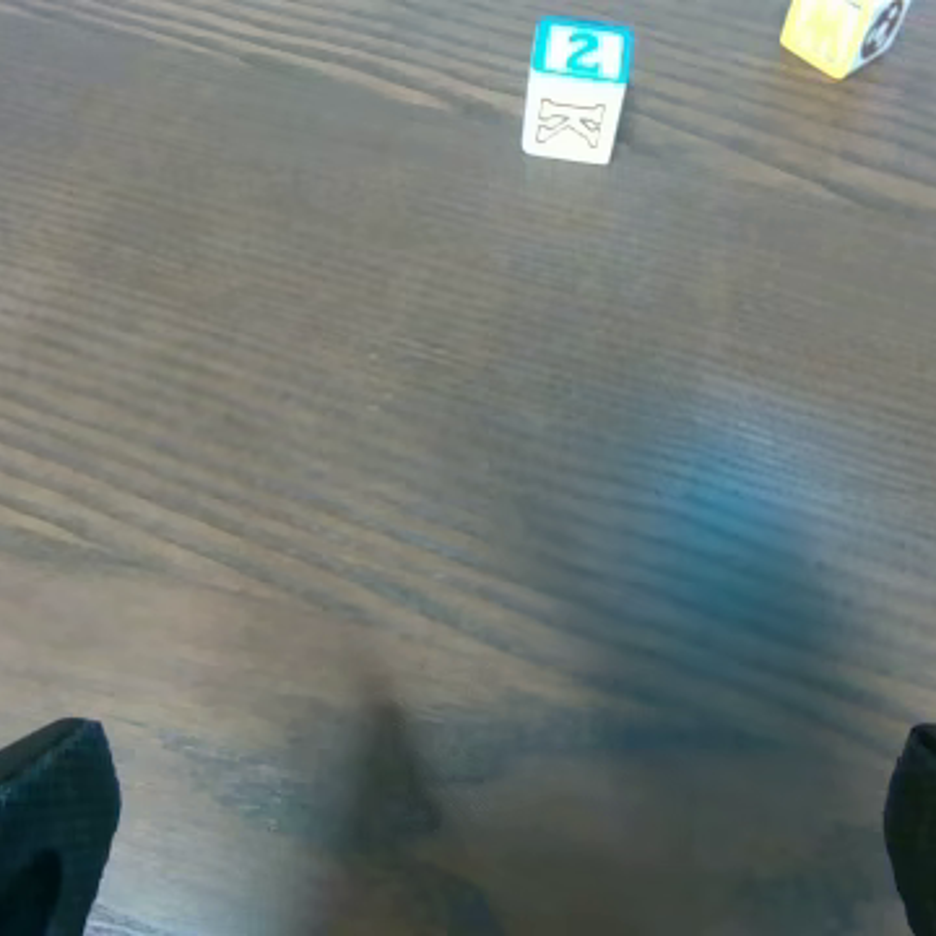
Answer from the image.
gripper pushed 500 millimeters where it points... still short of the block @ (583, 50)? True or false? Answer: False.
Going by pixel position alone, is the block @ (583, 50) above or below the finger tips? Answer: In the image, the block @ (583, 50) is above the finger tips.
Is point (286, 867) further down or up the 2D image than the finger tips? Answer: Point (286, 867) is further down in the 2D image.
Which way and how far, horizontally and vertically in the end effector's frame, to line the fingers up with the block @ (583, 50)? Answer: Move 2.7 centimeters to the right and 7.4 centimeters up.
